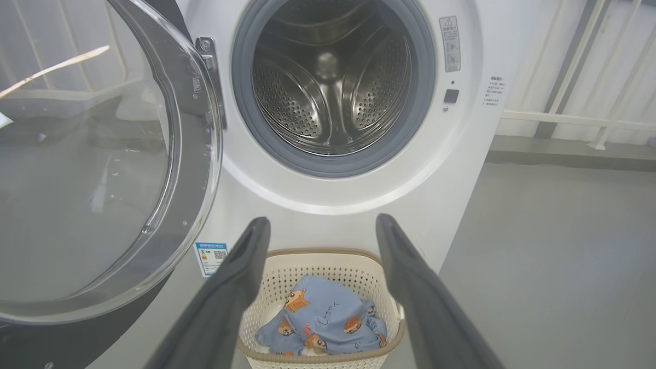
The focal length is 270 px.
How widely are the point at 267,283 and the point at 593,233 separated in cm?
109.0

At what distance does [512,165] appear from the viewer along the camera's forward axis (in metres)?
1.354

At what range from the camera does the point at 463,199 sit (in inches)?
21.53

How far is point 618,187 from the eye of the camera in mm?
1186

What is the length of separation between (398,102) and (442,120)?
0.283 ft

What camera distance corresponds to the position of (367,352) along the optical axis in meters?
0.402

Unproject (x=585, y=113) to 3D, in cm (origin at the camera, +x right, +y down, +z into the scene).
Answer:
(132.0, -36.6, 131.7)

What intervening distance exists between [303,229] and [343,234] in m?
0.087

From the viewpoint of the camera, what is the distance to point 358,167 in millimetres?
522

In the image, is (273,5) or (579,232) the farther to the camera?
(579,232)

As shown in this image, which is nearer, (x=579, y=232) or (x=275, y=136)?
(x=275, y=136)

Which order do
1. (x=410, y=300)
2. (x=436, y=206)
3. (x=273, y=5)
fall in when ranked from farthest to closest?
(x=436, y=206) → (x=273, y=5) → (x=410, y=300)

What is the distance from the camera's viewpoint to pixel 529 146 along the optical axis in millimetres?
1391

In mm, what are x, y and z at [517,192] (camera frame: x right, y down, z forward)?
(793, 37, 1115)

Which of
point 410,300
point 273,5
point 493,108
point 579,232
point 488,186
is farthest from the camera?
point 488,186

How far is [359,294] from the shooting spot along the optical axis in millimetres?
618

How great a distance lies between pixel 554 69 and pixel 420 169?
1284 mm

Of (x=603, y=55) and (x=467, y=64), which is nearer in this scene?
(x=467, y=64)

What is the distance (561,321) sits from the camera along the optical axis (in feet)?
1.975

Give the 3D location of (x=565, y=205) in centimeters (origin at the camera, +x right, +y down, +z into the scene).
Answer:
(94.3, 8.5, 103.9)

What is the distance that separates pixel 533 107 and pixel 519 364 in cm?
130.7

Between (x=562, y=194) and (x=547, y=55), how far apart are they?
0.657 m

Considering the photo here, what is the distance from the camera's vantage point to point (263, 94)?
450 millimetres
